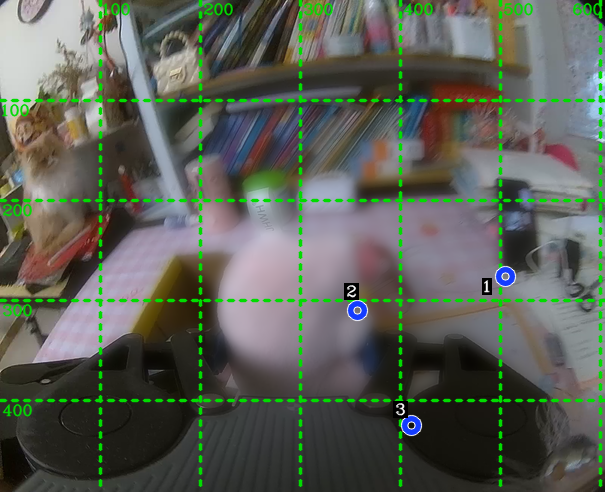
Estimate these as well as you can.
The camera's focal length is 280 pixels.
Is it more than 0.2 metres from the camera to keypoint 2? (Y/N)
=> N
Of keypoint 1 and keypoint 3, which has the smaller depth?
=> keypoint 3
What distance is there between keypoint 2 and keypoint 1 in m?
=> approx 0.405 metres
